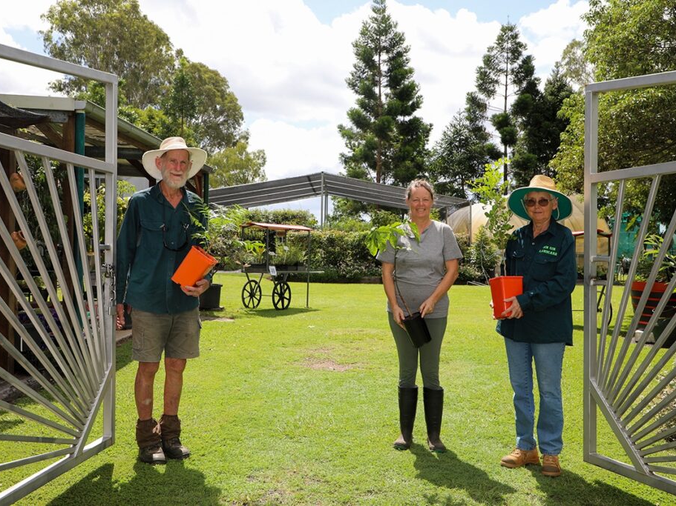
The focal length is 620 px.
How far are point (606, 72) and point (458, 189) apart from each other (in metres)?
20.8

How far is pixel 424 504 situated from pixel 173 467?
4.66ft

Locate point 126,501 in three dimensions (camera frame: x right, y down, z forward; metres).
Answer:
(-1.02, 1.20, 2.98)

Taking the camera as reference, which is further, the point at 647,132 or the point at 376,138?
the point at 376,138

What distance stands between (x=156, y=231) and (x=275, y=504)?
1.62m

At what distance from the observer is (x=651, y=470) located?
2.89 metres

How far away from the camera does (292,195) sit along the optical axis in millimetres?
23542

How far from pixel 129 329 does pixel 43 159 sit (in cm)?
552

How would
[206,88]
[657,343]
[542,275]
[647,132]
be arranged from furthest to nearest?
[206,88]
[647,132]
[542,275]
[657,343]

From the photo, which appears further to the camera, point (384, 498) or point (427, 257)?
point (427, 257)

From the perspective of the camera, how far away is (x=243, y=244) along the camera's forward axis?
3.77 meters

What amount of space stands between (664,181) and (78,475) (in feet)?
34.3

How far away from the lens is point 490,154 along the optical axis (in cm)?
3146

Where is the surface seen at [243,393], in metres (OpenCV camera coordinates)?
(-0.78, 1.16, 5.12)

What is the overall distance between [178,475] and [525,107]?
29788 millimetres

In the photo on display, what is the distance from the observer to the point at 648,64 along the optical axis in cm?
1082

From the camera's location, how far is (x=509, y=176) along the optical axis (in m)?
30.7

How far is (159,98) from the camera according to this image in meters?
33.5

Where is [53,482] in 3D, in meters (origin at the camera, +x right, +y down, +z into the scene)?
(-1.48, 1.19, 3.21)

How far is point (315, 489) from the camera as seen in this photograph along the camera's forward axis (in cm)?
316

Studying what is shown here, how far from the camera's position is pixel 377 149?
3074cm

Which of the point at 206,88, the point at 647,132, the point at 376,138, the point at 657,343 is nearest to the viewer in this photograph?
the point at 657,343

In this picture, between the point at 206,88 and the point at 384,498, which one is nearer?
the point at 384,498
